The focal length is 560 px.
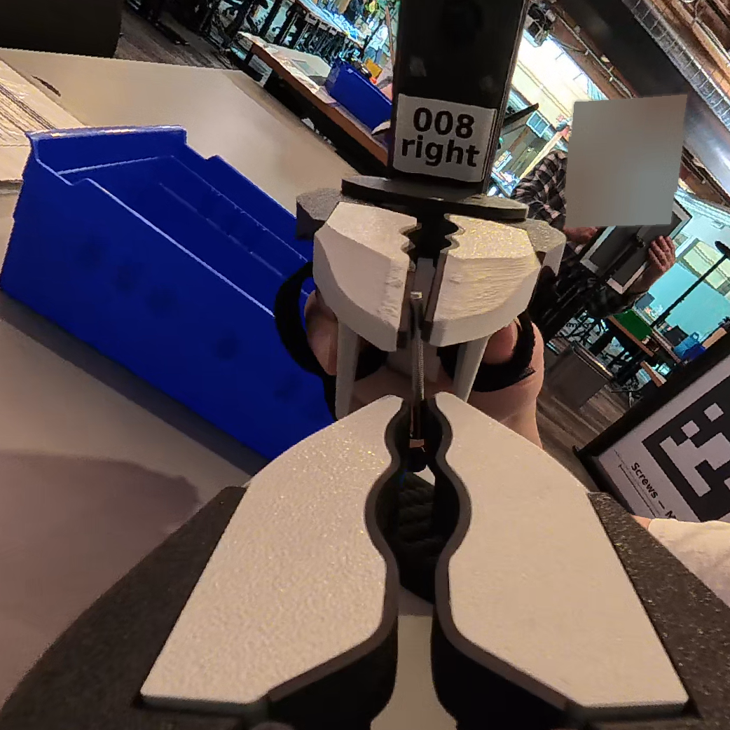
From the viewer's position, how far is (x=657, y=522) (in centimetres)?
42.1

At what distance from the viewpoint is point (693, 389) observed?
0.757m

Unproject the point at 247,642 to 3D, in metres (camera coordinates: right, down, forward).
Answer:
(-0.014, 0.035, 0.068)

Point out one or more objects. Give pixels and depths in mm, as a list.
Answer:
- small brass-coloured nut (415, 443): 124 mm
- blue plastic bin (160, 258): 353 mm
- long thin threaded screw (417, 368): 133 mm
- framed marker card (719, 441): 717 mm

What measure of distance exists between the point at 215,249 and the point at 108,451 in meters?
0.266

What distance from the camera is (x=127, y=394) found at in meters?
0.382

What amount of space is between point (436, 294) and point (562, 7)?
6.253 metres

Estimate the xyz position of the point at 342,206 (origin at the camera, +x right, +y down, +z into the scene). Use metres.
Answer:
(-0.006, -0.050, 0.194)

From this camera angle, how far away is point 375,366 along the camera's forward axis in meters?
0.182

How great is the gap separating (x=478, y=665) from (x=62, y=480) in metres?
0.292

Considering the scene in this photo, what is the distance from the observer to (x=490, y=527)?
3.31 inches

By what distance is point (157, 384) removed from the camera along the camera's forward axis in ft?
1.304

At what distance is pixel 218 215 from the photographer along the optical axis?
21.39 inches

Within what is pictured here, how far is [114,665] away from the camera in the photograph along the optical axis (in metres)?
0.066
